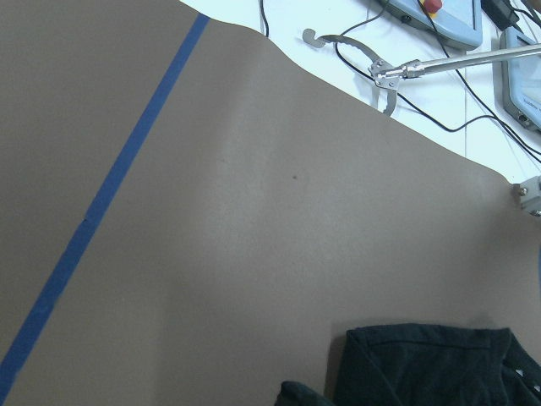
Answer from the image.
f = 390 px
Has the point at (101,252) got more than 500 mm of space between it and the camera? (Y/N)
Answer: N
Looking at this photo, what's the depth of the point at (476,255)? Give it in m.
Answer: 0.37
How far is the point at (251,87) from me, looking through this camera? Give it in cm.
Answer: 34
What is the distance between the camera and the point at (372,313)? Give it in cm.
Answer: 30
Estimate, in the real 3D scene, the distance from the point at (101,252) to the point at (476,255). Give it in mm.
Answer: 321
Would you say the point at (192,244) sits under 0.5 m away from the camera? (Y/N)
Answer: Y
